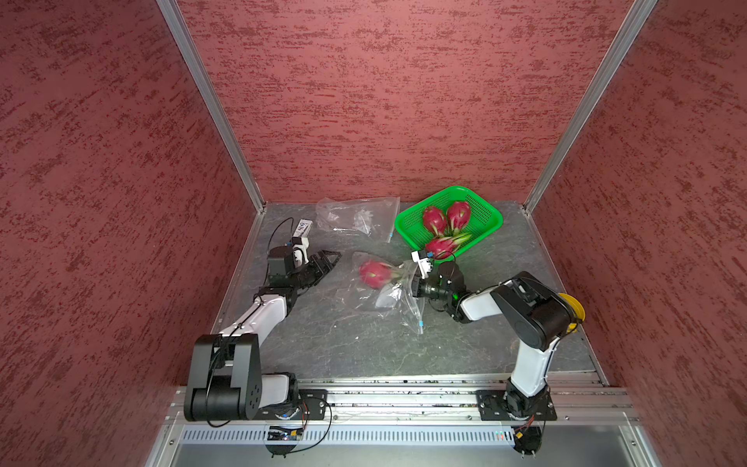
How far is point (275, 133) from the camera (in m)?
1.003
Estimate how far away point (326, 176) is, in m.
1.152
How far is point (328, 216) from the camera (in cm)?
113.7
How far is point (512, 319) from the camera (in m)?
0.541
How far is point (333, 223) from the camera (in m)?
1.140
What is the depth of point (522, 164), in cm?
110.5
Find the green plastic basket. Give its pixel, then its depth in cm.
(485, 218), 112.7 cm
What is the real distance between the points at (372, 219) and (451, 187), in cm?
35.1
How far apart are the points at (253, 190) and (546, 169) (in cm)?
118.7
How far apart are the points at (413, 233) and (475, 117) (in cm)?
46.8
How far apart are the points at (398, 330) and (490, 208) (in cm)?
59.0
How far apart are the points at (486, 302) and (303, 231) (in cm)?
75.2
